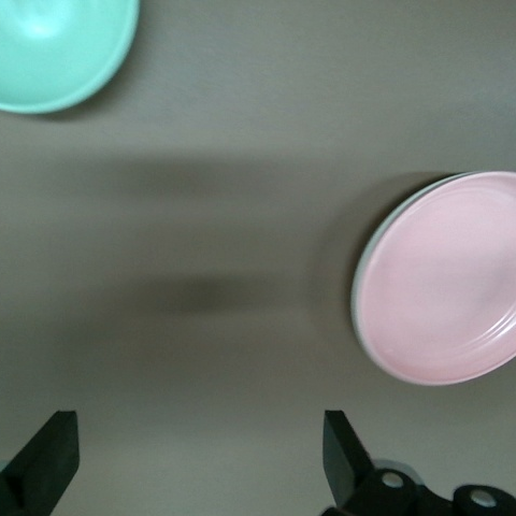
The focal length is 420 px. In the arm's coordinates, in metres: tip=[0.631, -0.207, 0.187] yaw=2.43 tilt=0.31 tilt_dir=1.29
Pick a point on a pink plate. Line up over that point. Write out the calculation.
Pink plate: pixel (462, 280)
Spot straight below the gripper: (183, 257)
Error right in the image: about 0.247 m
Error up in the image: about -0.035 m
Image right, in the arm's axes = (cos(yaw), sin(yaw)) = (cos(2.43), sin(2.43)) = (-0.757, 0.653)
Image up, in the arm's axes = (-sin(yaw), cos(yaw)) = (-0.653, -0.757)
Move = error right * image right + error up * image up = 0.247 * (-0.757, 0.653) + (-0.035) * (-0.653, -0.757) = (-0.164, 0.188) m
Goal = tip + move = (0.631, -0.207) + (-0.164, 0.188) = (0.467, -0.019) m
Distance to move = sqrt((-0.164)^2 + 0.188^2) = 0.249 m
Lined up before moving (within 0.02 m)? 0.249 >= 0.02, so no
